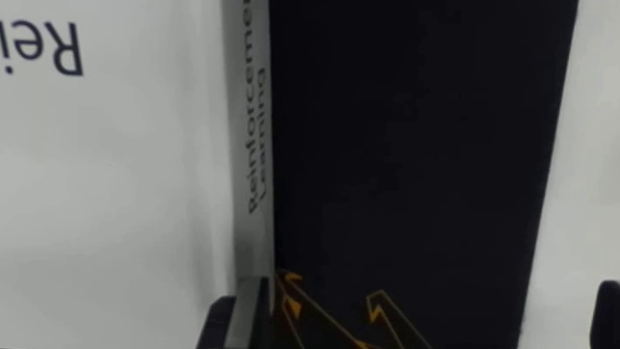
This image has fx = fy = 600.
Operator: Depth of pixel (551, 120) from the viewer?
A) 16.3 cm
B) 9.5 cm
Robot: A
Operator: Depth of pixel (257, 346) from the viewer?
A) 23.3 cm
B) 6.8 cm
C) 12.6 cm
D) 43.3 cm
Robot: C
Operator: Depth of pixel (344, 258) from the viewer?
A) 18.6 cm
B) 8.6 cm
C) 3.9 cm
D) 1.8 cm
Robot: A
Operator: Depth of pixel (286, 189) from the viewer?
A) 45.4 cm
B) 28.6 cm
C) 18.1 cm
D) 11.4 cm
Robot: C
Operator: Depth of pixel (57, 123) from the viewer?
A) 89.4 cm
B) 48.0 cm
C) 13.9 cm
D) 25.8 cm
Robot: C
